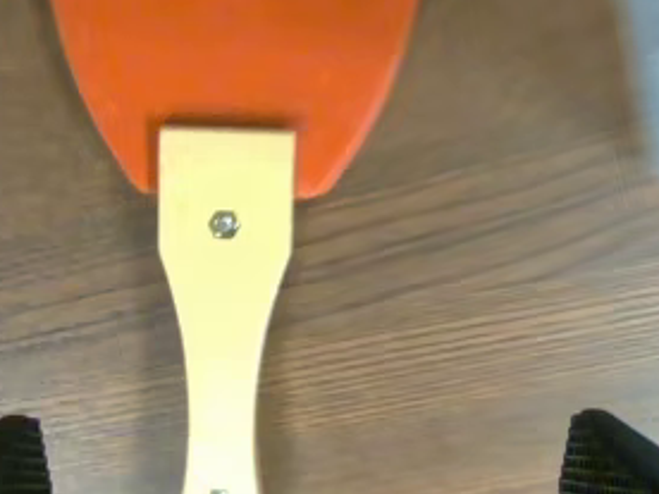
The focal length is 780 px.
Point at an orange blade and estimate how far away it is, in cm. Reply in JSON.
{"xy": [237, 20], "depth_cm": 19.9}
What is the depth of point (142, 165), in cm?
19.9
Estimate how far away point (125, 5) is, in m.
0.198
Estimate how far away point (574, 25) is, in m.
0.204
